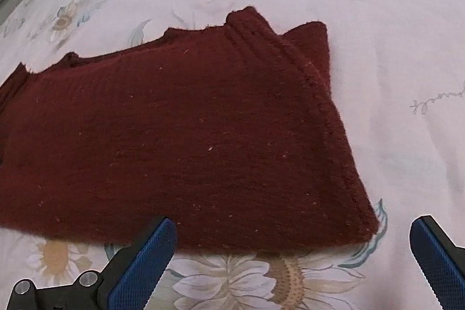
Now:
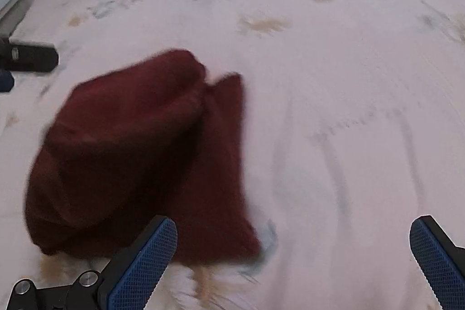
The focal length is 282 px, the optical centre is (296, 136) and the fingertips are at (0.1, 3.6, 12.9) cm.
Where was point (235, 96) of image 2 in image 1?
[323, 47]
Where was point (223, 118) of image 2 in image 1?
[314, 68]
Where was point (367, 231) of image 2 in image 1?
out of view
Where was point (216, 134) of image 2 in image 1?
[309, 87]
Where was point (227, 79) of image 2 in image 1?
[310, 28]
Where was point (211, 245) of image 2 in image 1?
[302, 229]
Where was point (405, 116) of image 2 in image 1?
out of view
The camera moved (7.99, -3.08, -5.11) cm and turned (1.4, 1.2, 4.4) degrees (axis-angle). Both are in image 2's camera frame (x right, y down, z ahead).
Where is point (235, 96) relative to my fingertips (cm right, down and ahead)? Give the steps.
In image 1: (323, 47)
Lens distortion: small
Corrected for the turn = (323, 47) rotated by (-1.4, -1.2, -4.4) degrees = (310, 53)
Parallax in x = 310 - 235 = 75 px
Pixels from centre = 310 - 296 = 14 px
Depth = (focal length · move right - pixels from centre · move ahead) / parallax = (282 · 7.99 - 14 · (-5.11)) / 75 = (2253.18 - (-71.54)) / 75 = 2324.72 / 75 = 31.0 cm
Right of the camera = (x - centre x) · depth / focal length = (235 - 296) · 31.0 / 282 = -6.7 cm
Down from the camera = (y - centre y) · depth / focal length = (96 - 136) · 31.0 / 282 = -4.4 cm
From the fingertips = (right, down, depth) - fingertips = (-6.7, -4.4, 31.0) - (0.1, 3.6, 12.9) = (-6.8, -8.0, 18.1) cm
Is that point where the fingertips would close? no
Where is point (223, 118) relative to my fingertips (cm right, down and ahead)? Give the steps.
In image 1: (314, 68)
Lens distortion: small
Corrected for the turn = (314, 68) rotated by (-1.4, -1.2, -4.4) degrees = (303, 74)
Parallax in x = 303 - 223 = 80 px
Pixels from centre = 303 - 296 = 7 px
Depth = (focal length · move right - pixels from centre · move ahead) / parallax = (282 · 7.99 - 7 · (-5.11)) / 80 = (2253.18 - (-35.77)) / 80 = 2288.95 / 80 = 28.6 cm
Right of the camera ≈ -7.6 cm
Down from the camera ≈ -1.9 cm
From the fingertips = (right, down, depth) - fingertips = (-7.6, -1.9, 28.6) - (0.1, 3.6, 12.9) = (-7.7, -5.5, 15.7) cm
Is that point where the fingertips would close? no
